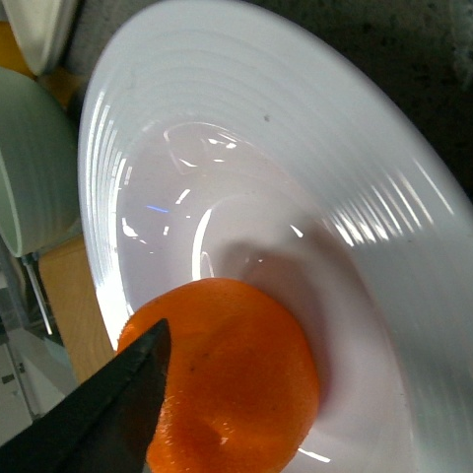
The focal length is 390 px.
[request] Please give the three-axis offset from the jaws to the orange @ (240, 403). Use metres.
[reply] Left by 0.017 meters, down by 0.023 meters, back by 0.004 meters.
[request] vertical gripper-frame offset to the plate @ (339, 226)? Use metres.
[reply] Up by 0.032 meters.
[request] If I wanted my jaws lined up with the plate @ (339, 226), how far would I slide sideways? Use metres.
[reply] Right by 0.006 meters.
